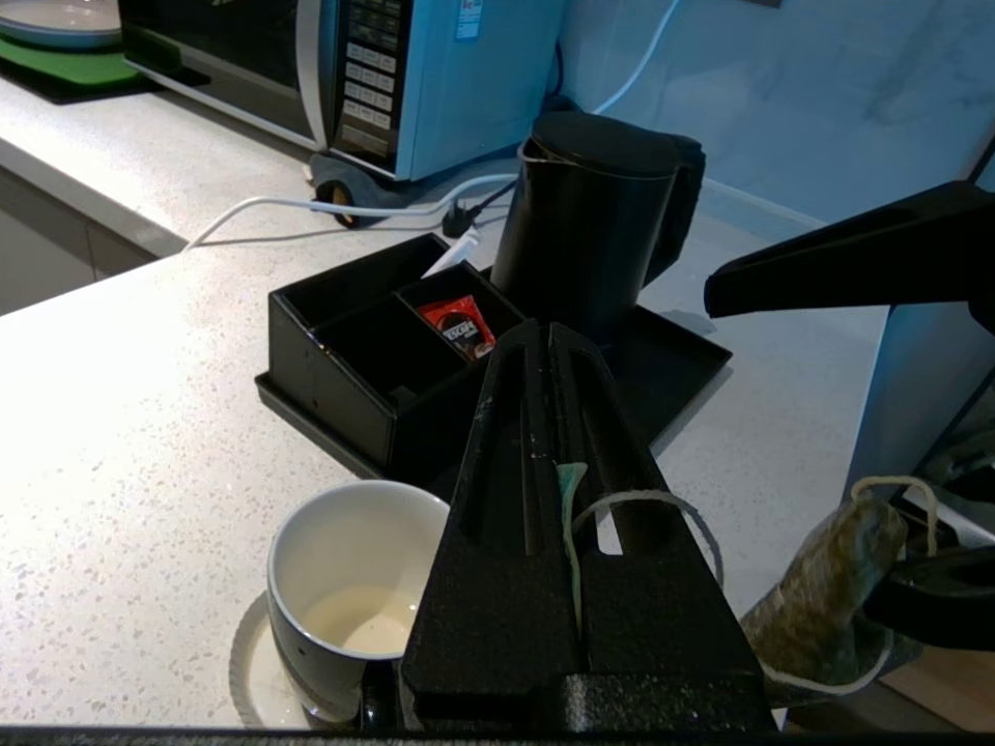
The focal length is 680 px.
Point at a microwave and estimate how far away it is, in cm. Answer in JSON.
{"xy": [395, 84], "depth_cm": 70.6}
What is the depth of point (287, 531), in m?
0.296
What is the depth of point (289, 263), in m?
0.645
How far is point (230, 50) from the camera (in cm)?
80.6
